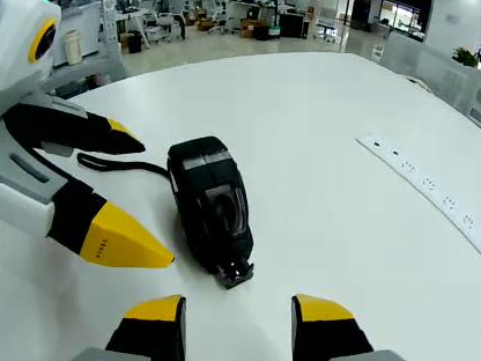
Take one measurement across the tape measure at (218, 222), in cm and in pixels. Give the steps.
True size ≈ 11.5 cm
Opposite edges: (194, 138), (236, 285)
Size in pixels = √((236 − 194)² + (285 − 138)²) = 153 px
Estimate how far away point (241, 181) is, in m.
0.17
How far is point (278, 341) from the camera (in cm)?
15.1
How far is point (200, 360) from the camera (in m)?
0.14
